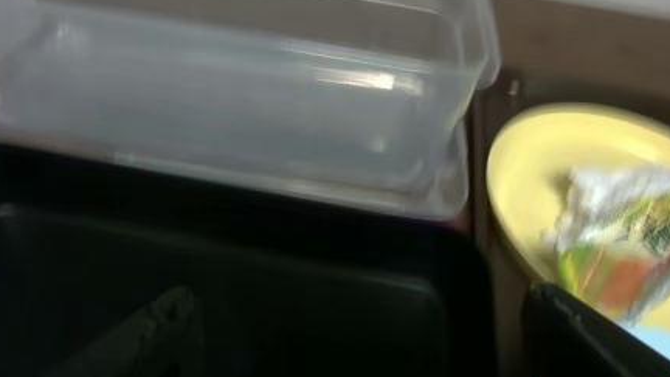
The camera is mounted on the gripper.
Query: Which side of the image should the snack wrapper move toward to become horizontally centred?
Result: Left
Query: Should the gripper move right or left so that it ends up closer to the black tray @ (x=25, y=242)?
Result: Left
